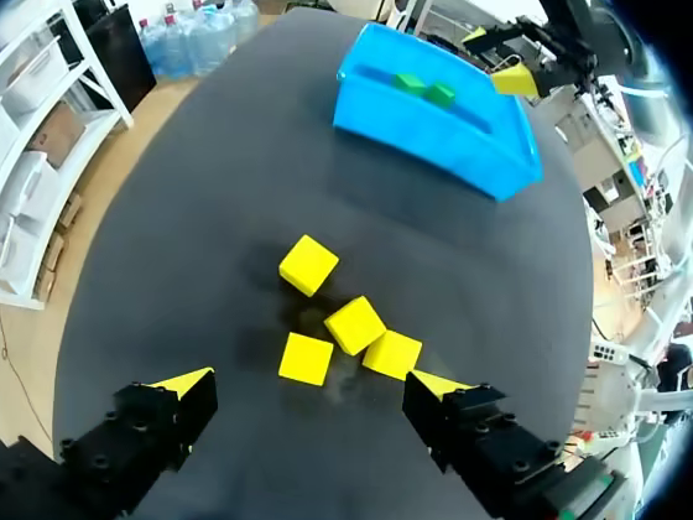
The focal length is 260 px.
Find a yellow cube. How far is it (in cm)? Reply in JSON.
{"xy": [309, 263], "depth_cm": 17.8}
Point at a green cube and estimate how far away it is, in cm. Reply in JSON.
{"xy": [408, 83], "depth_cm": 22.5}
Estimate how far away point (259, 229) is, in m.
0.210
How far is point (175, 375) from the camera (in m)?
0.179
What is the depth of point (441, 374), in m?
0.197
